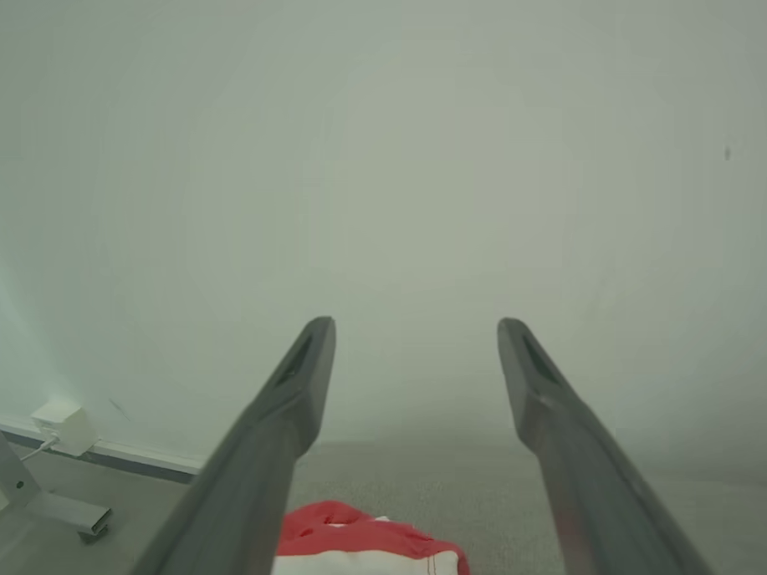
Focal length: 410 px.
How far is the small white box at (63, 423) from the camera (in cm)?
77.4
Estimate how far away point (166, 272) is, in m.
0.56
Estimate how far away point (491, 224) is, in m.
0.41
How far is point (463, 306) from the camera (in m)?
0.46
